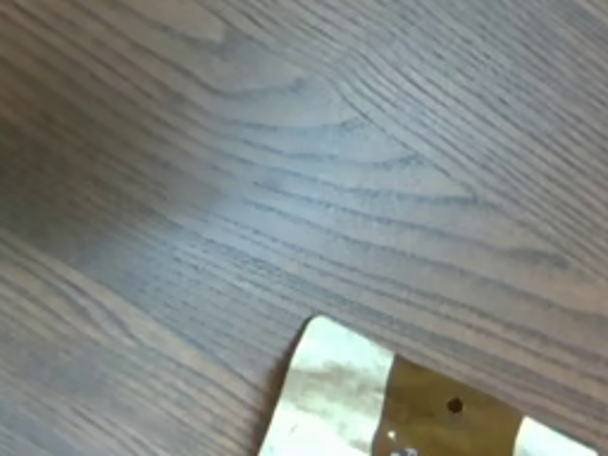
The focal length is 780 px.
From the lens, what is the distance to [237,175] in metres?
0.34

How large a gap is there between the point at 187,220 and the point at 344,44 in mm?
101

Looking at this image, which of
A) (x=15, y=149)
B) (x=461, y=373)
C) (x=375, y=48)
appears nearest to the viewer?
(x=15, y=149)

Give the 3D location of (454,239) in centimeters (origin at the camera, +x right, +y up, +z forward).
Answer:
(6.5, -0.5, 36.4)

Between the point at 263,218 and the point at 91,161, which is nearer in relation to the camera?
the point at 91,161

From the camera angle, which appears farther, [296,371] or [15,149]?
[296,371]

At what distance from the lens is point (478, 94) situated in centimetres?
35.4

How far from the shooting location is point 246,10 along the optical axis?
0.33 m

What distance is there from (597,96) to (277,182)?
0.15 m

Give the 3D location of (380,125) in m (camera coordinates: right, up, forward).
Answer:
(0.031, 0.044, 0.347)

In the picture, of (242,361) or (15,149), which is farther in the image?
(242,361)

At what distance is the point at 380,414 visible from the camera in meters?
0.35

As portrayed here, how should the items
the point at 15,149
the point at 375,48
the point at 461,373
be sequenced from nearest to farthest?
the point at 15,149 < the point at 375,48 < the point at 461,373

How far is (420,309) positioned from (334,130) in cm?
9.1

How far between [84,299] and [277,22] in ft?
0.48

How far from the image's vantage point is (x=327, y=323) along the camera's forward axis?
35.7cm

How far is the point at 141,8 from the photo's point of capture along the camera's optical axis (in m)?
0.32

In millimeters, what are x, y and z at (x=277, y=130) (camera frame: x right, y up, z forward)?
(-13, 42, 337)

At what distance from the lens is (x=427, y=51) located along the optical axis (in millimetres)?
346

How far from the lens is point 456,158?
0.36 m

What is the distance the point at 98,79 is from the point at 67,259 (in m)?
0.08

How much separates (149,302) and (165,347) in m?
0.02

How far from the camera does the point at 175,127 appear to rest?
0.33 meters
